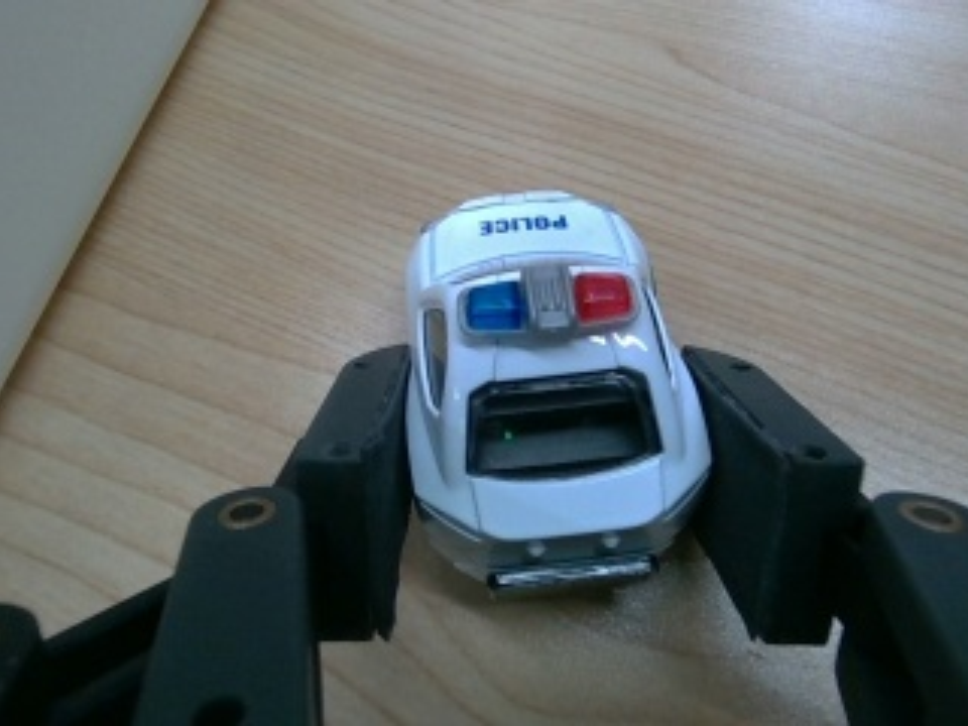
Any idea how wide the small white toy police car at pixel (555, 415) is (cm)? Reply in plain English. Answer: The small white toy police car at pixel (555, 415) measures 3.4 cm across.
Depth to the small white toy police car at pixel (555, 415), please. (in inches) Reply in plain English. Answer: In this image, the depth of the small white toy police car at pixel (555, 415) is roughly 3.0 in.
